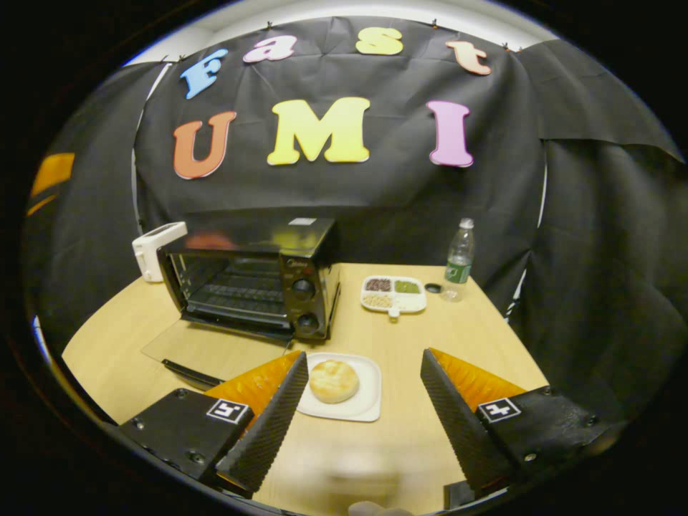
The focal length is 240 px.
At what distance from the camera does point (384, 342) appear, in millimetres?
408mm
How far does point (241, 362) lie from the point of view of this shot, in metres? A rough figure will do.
0.35m
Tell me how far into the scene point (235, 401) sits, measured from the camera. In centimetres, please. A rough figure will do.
8cm
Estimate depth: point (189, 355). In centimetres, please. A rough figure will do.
34cm
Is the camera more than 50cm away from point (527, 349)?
Yes
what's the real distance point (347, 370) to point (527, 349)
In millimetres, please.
919mm
